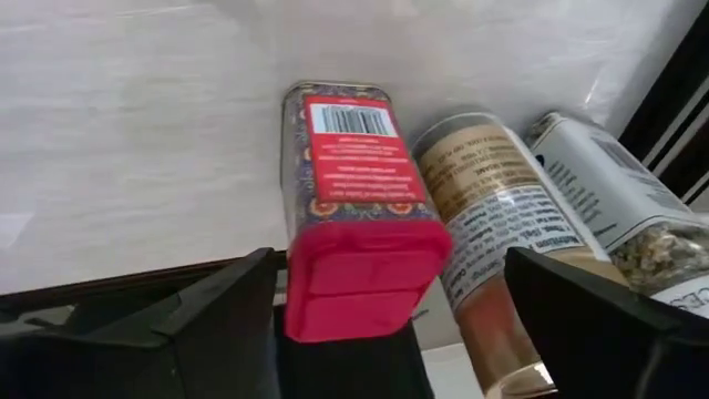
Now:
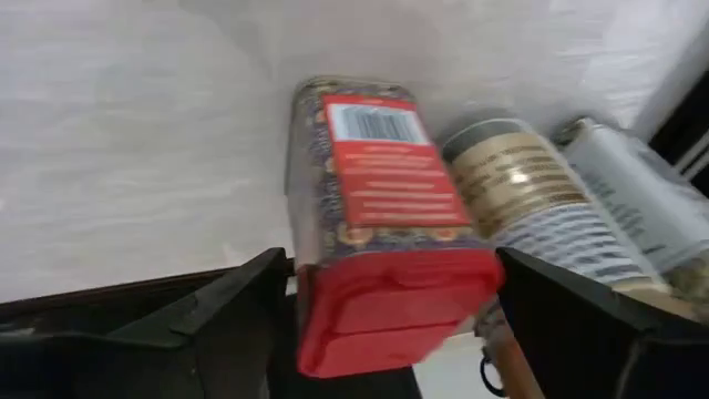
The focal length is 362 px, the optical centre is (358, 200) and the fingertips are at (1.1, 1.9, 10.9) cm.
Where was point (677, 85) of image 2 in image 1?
[642, 81]
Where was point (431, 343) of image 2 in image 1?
[402, 308]
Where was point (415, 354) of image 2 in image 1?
[392, 320]
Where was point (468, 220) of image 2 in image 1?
[423, 197]
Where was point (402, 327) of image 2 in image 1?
[372, 291]
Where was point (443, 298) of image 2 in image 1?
[400, 263]
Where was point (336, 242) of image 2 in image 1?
[307, 214]
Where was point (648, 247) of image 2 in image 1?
[604, 227]
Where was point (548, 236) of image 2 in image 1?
[500, 214]
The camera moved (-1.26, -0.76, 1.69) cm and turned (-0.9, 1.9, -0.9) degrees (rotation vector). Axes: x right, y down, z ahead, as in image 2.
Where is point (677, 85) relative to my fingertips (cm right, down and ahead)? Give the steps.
Same point in image 1: (642, 81)
Lens distortion: small
With the camera's turn undone = (642, 81) rotated by (0.9, -1.9, 0.9) degrees = (626, 82)
Shift in x = 626 − 677 = -51 px
Pixels from centre = 626 − 358 = 268 px
Depth = (focal length × move right − pixels from centre × move ahead) ÷ shift = (362 × (-1.26) − 268 × 1.69) ÷ (-51) = (-456.12 − 452.92) ÷ (-51) = -909.04 ÷ (-51) = 17.8 cm
Right of the camera ≈ 15.9 cm
Down from the camera ≈ -5.7 cm
Offset = (right, down, depth) − fingertips = (15.9, -5.7, 17.8) − (1.1, 1.9, 10.9) = (14.8, -7.6, 6.9) cm
Would the fingertips close on that exact spot? no
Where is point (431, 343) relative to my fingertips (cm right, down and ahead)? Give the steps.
Same point in image 1: (402, 308)
Lens distortion: small
With the camera's turn undone = (402, 308) rotated by (0.9, -1.9, 0.9) degrees = (388, 302)
Shift in x = 388 − 431 = -43 px
Pixels from centre = 388 − 358 = 30 px
Depth = (focal length × move right − pixels from centre × move ahead) ÷ shift = (362 × (-1.26) − 30 × 1.69) ÷ (-43) = (-456.12 − 50.7) ÷ (-43) = -506.82 ÷ (-43) = 11.8 cm
Right of the camera = (x − centre x) × depth ÷ focal length = (431 − 358) × 11.8 ÷ 362 = 2.4 cm
Down from the camera = (y − centre y) × depth ÷ focal length = (343 − 200) × 11.8 ÷ 362 = 4.7 cm
Offset = (right, down, depth) − fingertips = (2.4, 4.7, 11.8) − (1.1, 1.9, 10.9) = (1.3, 2.8, 0.9) cm
Would the fingertips close on that exact spot? no
